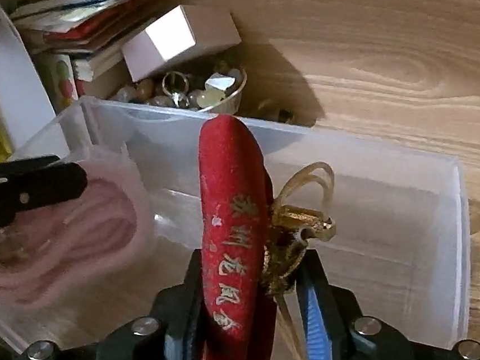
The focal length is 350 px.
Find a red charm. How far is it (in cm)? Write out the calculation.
Position in the image: (236, 189)
Edge pixels: (201, 259), (263, 257)
Size in pixels = √((263 − 201)² + (259 − 257)²) = 62 px
Real size ≈ 1.6 cm
Distance = focal length × real size ÷ size in pixels = 350 × 1.6 ÷ 62 = 9.0 cm
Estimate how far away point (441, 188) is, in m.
0.162
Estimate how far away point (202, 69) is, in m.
0.273
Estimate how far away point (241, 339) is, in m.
0.086
